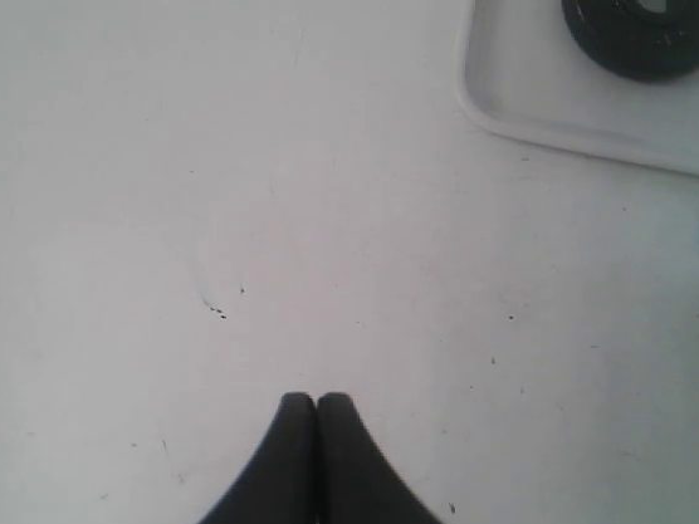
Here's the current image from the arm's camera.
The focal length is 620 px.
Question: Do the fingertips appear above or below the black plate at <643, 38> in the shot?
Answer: The fingertips appear below the black plate at <643, 38> in the shot.

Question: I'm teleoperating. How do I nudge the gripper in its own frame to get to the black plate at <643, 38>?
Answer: Move the gripper 177 millimetres to the right, 73 millimetres up and 254 millimetres forward.

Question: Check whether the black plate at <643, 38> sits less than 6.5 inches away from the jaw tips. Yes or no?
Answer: no

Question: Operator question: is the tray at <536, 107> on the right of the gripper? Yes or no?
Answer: yes

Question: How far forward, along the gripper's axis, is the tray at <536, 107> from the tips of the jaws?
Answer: 250 millimetres more.

